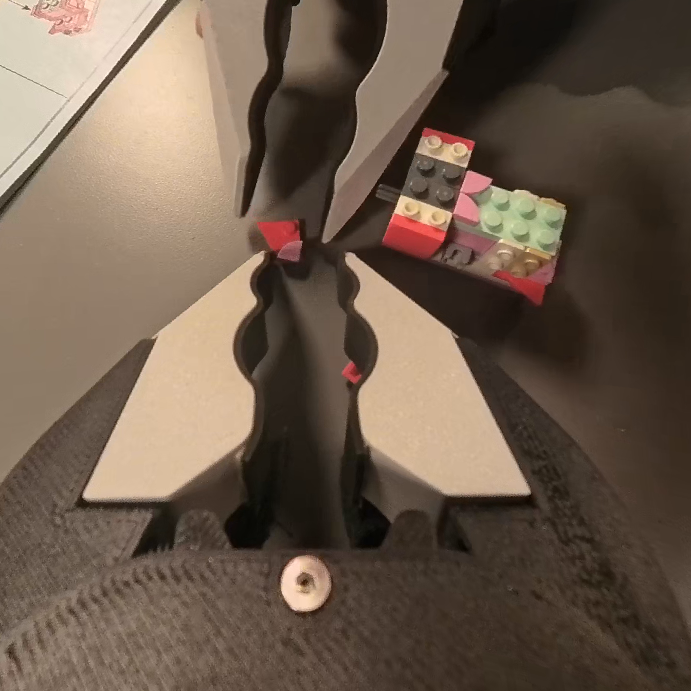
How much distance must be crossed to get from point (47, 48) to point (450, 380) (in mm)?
214

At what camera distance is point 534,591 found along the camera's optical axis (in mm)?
55

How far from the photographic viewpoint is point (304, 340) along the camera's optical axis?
147 mm

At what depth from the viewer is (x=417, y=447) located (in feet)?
0.246

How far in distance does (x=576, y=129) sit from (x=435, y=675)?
19.5cm

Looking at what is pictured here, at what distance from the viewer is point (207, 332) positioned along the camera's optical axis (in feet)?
0.311

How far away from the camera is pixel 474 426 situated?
7.9 centimetres

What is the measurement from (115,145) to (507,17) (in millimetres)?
182

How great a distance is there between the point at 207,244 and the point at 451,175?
8.9 centimetres

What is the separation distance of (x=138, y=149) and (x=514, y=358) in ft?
0.542

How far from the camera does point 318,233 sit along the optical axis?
0.505ft

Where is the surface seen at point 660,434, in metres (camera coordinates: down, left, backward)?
(0.028, -0.104, -0.152)

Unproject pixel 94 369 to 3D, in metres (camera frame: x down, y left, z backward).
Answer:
(0.008, 0.088, -0.138)

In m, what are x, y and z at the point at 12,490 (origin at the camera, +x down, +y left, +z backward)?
(0.022, 0.052, -0.062)

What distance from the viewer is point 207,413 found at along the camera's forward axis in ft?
0.252

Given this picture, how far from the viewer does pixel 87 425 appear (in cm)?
7.2

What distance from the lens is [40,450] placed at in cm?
6.8

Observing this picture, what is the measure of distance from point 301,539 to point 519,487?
8.6 centimetres
